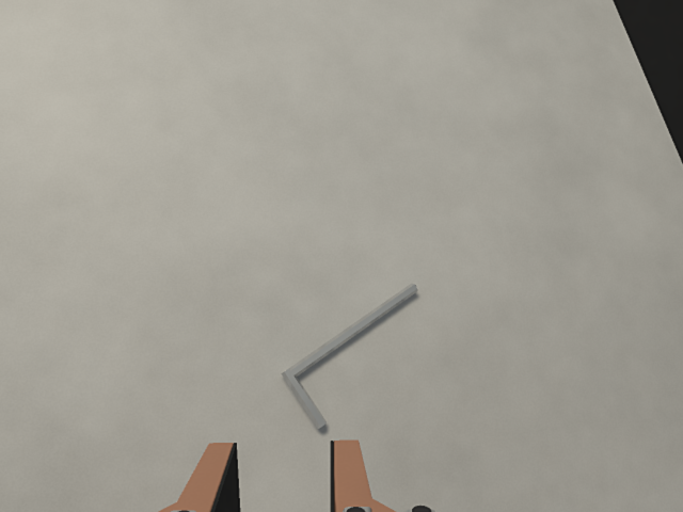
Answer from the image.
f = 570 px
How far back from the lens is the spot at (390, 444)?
Maybe 27.7cm.
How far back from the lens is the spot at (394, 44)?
Maybe 34.6cm.
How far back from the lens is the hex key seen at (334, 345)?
Maybe 28.0cm.
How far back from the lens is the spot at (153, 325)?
Maybe 26.6cm.
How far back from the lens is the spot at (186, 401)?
Maybe 26.0cm.
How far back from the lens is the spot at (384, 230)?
Maybe 30.9cm.
